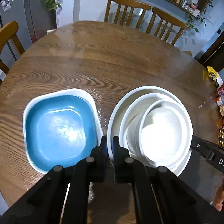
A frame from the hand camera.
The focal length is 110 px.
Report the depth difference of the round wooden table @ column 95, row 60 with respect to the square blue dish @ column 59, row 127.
0.095 m
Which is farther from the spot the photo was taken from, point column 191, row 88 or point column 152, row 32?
Point column 152, row 32
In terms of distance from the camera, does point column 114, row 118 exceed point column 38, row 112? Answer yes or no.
No
